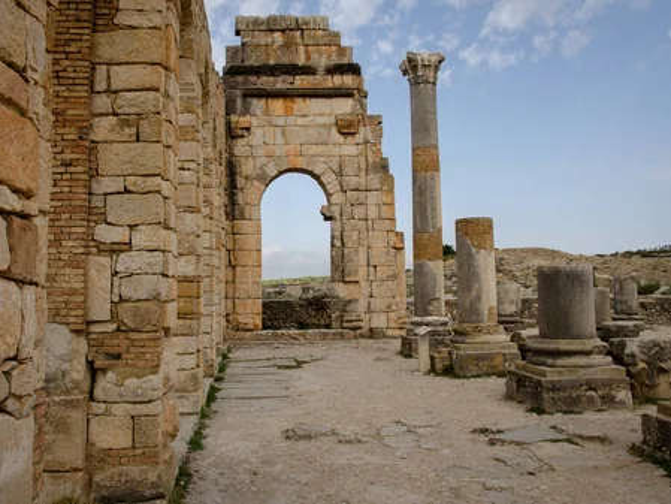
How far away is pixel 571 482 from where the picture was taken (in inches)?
205

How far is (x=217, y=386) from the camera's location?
9.53 meters

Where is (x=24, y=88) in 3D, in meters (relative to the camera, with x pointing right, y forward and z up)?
(-1.18, 2.35, 0.62)

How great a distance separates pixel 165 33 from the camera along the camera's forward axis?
4.84 meters

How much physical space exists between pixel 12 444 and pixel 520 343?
1043 cm

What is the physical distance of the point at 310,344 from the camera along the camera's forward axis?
16.0 meters

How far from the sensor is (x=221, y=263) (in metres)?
14.2

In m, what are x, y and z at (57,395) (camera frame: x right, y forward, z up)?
(-2.04, 4.55, -1.05)

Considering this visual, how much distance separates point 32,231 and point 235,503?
3024 millimetres

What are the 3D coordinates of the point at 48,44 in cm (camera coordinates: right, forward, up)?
(-216, 467, 156)

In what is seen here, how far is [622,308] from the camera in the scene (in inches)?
668

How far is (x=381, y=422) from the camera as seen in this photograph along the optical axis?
7364mm

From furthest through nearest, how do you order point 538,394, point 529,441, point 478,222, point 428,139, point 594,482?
point 428,139
point 478,222
point 538,394
point 529,441
point 594,482

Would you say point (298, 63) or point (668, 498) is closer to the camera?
point (668, 498)

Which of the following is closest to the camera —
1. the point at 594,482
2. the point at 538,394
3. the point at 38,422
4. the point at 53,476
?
the point at 38,422

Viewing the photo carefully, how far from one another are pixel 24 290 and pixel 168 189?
8.68 feet

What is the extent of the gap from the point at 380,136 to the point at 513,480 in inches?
526

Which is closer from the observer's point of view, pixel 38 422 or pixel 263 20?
pixel 38 422

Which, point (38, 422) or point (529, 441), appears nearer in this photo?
point (38, 422)

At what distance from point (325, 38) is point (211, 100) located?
880 cm

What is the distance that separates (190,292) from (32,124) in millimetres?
5394

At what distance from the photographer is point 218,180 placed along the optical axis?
12.6 meters

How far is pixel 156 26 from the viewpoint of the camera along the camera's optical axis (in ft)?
15.7
